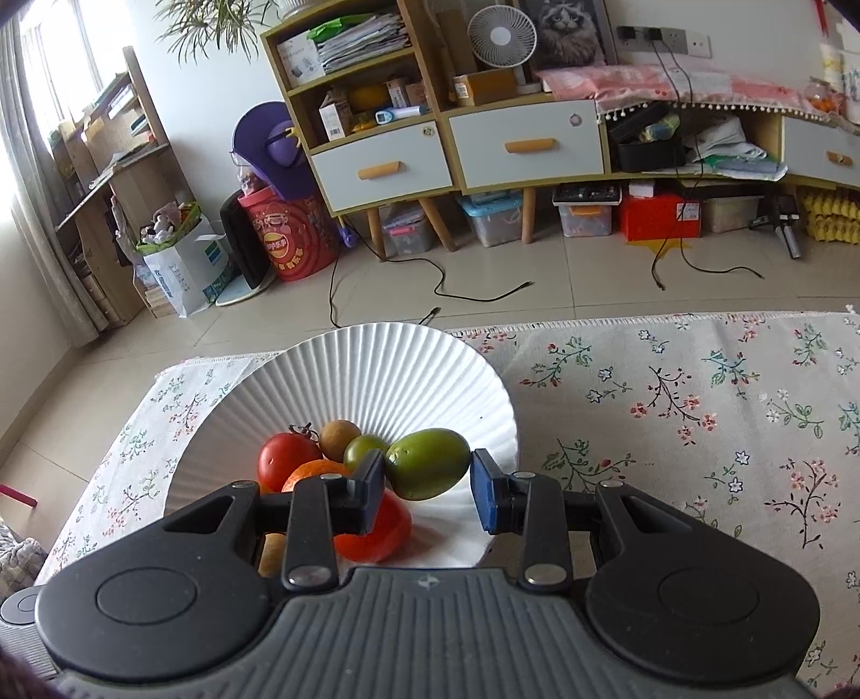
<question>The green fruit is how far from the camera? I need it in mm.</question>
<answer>131</answer>
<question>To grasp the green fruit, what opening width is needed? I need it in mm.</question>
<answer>30</answer>
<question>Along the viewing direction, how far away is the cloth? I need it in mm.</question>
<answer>192</answer>
